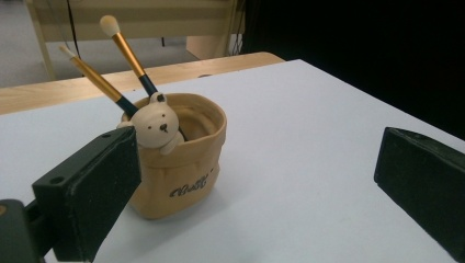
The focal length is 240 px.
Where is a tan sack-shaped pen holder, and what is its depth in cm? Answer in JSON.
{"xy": [180, 173], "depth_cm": 16.7}
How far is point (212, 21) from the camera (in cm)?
168.7
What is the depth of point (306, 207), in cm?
23.0
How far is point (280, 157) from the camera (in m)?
0.281
